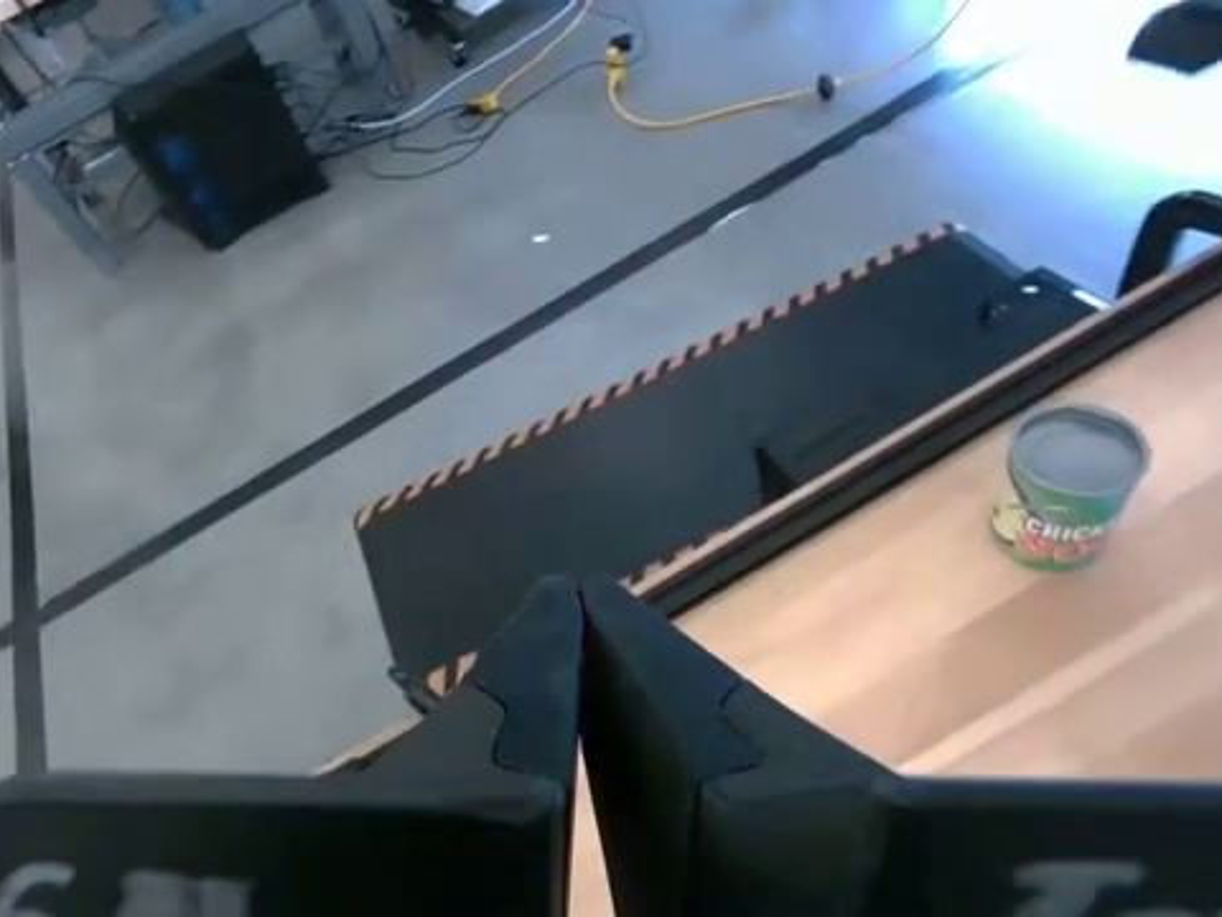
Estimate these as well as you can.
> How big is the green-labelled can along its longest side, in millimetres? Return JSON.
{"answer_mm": 102}
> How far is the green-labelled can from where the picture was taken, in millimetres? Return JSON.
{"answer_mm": 452}
